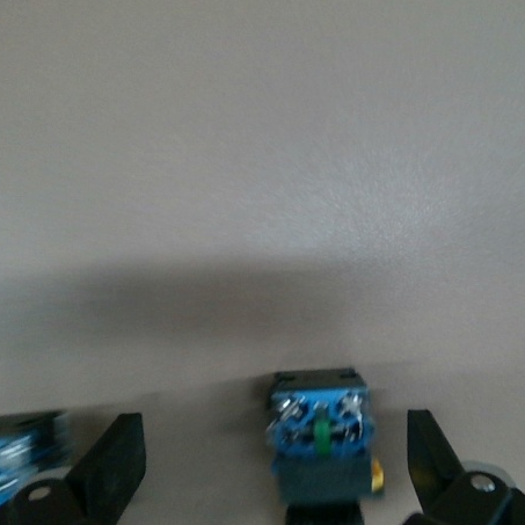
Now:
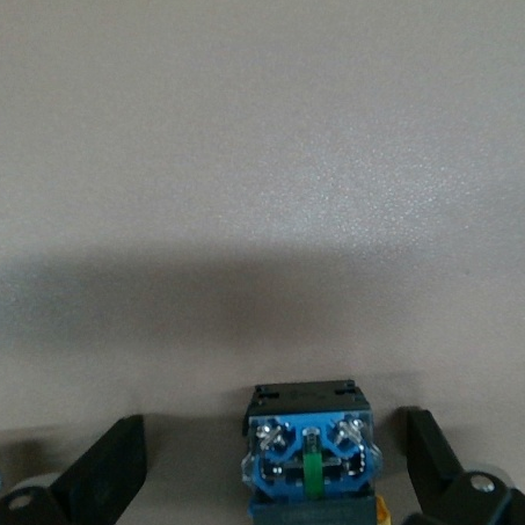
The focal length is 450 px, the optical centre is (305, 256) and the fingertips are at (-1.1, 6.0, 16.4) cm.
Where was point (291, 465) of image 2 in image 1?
[305, 431]
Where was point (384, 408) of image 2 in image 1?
[378, 388]
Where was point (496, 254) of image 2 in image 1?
[470, 266]
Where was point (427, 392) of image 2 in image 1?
[414, 376]
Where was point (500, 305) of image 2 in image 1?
[473, 307]
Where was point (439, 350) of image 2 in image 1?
[425, 344]
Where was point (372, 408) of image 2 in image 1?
[369, 388]
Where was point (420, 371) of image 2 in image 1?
[409, 361]
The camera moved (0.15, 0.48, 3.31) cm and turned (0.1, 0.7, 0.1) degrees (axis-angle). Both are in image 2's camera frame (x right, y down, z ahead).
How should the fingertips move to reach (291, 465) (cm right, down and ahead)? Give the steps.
Same point in image 1: (305, 431)
Lens distortion: small
Corrected for the turn = (305, 431) rotated by (-0.1, -0.7, -0.1) degrees = (300, 432)
Shift in y = 432 - 465 = -33 px
Pixels from centre = 432 - 256 = 176 px
Depth = (focal length · move down - pixels from centre · move ahead) / shift = (450 · 0.48 - 176 · 3.31) / (-33) = (216 - 582.56) / (-33) = -366.56 / (-33) = 11.1 cm
Right of the camera = (x - centre x) · depth / focal length = (291 - 305) · 11.1 / 450 = -0.3 cm
Down from the camera = (y - centre y) · depth / focal length = (465 - 256) · 11.1 / 450 = 5.2 cm
Offset = (right, down, depth) - fingertips = (-0.3, 5.2, 11.1) - (-1.1, 6.0, 16.4) = (0.8, -0.8, -5.3) cm
Would the fingertips close on that exact spot? no
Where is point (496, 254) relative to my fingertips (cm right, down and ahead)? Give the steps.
Same point in image 1: (470, 266)
Lens distortion: small
Corrected for the turn = (470, 266) rotated by (-0.1, -0.7, -0.1) degrees = (464, 266)
Shift in x = 464 - 496 = -32 px
Pixels from centre = 464 - 305 = 159 px
Depth = (focal length · move right - pixels from centre · move ahead) / shift = (450 · 0.15 - 159 · 3.31) / (-32) = (67.5 - 526.29) / (-32) = -458.79 / (-32) = 14.3 cm
Right of the camera = (x - centre x) · depth / focal length = (496 - 305) · 14.3 / 450 = 6.1 cm
Down from the camera = (y - centre y) · depth / focal length = (254 - 256) · 14.3 / 450 = -0.1 cm
Offset = (right, down, depth) - fingertips = (6.1, -0.1, 14.3) - (-1.1, 6.0, 16.4) = (7.2, -6.1, -2.1) cm
Would the fingertips close on that exact spot? no
